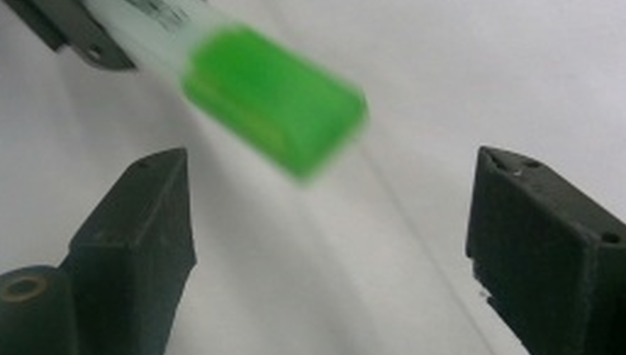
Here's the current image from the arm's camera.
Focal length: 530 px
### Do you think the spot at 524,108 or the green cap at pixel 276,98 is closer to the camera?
The green cap at pixel 276,98

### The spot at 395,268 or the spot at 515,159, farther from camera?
The spot at 395,268

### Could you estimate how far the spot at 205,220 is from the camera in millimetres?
~189 mm

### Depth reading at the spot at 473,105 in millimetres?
~206 mm

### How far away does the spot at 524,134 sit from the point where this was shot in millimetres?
~200 mm

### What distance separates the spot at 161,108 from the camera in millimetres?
~210 mm

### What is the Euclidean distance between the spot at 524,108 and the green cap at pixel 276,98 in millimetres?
~121 mm

